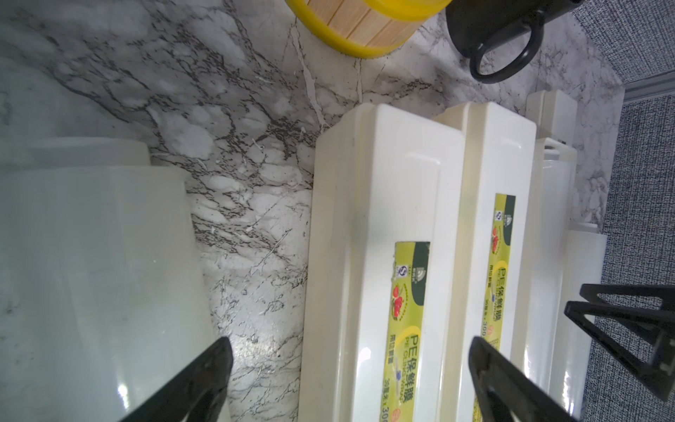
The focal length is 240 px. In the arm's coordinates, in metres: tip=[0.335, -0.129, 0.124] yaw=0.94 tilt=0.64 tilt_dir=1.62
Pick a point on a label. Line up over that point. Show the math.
Label: at (411, 255)
Where the gripper would land: (276, 271)
Gap right in the image ≈ 0.059 m
Gap up in the image ≈ 0.023 m
Image right, in the arm's axes = (cos(yaw), sin(yaw)) = (cos(0.94), sin(0.94)) = (0.590, 0.808)
Image up, in the arm's axes = (-sin(yaw), cos(yaw)) = (-0.808, 0.590)
Move = gap right × image right + gap up × image up = 0.059 × (0.590, 0.808) + 0.023 × (-0.808, 0.590) = (0.016, 0.061) m
Target = tip + move = (0.335, -0.129) + (0.016, 0.061) = (0.351, -0.068) m
Distance to move = √(0.016² + 0.061²) = 0.063 m
Already lined up (within 0.02 m)? 0.063 ≥ 0.02, so no
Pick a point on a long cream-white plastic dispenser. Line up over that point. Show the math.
Long cream-white plastic dispenser: at (390, 157)
Where the gripper would land: (276, 271)
Gap right in the image ≈ 0.042 m
Gap up in the image ≈ 0.076 m
Image right, in the arm's axes = (cos(yaw), sin(yaw)) = (cos(0.94), sin(0.94)) = (0.590, 0.808)
Image up, in the arm's axes = (-sin(yaw), cos(yaw)) = (-0.808, 0.590)
Move = gap right × image right + gap up × image up = 0.042 × (0.590, 0.808) + 0.076 × (-0.808, 0.590) = (-0.037, 0.079) m
Target = tip + move = (0.335, -0.129) + (-0.037, 0.079) = (0.298, -0.050) m
Distance to move = √((-0.037)² + 0.079²) = 0.087 m
Already lined up (within 0.02 m)? 0.087 ≥ 0.02, so no
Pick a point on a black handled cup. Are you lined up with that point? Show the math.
Black handled cup: at (483, 22)
Where the gripper would land: (276, 271)
Gap right in the image ≈ 0.199 m
Gap up in the image ≈ 0.216 m
Image right, in the arm's axes = (cos(yaw), sin(yaw)) = (cos(0.94), sin(0.94)) = (0.590, 0.808)
Image up, in the arm's axes = (-sin(yaw), cos(yaw)) = (-0.808, 0.590)
Move = gap right × image right + gap up × image up = 0.199 × (0.590, 0.808) + 0.216 × (-0.808, 0.590) = (-0.057, 0.288) m
Target = tip + move = (0.335, -0.129) + (-0.057, 0.288) = (0.278, 0.159) m
Distance to move = √((-0.057)² + 0.288²) = 0.294 m
Lined up (within 0.02 m)? 0.294 ≥ 0.02, so no
